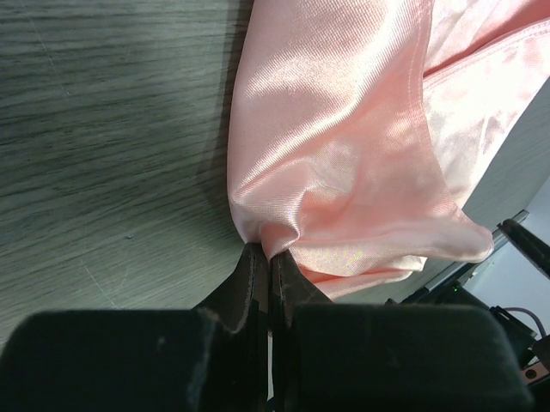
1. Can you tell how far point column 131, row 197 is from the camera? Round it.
11 centimetres.
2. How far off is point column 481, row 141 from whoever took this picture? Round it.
25 centimetres.
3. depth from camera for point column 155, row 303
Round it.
15 centimetres.
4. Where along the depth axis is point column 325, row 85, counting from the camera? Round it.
13 centimetres.
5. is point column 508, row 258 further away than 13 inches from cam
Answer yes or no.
Yes.
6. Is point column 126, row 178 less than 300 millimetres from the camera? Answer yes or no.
Yes.
